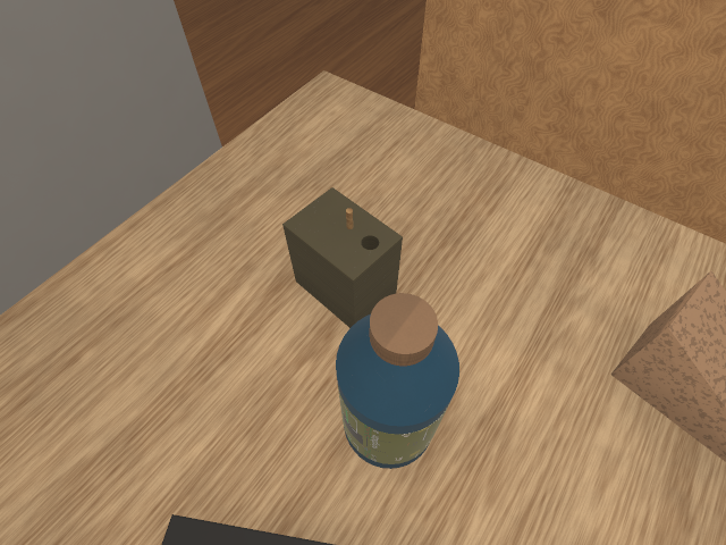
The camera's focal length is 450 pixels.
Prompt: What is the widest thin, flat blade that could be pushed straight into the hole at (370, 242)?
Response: 13 mm

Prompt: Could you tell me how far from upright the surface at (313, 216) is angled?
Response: 90°

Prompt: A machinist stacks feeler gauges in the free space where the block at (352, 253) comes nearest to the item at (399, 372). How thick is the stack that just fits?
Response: 41 mm

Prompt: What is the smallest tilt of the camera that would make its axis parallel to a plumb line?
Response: 34°

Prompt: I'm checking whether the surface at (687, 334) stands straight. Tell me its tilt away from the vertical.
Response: 61°

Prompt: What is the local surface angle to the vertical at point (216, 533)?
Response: 90°

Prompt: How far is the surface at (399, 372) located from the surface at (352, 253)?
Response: 122 mm

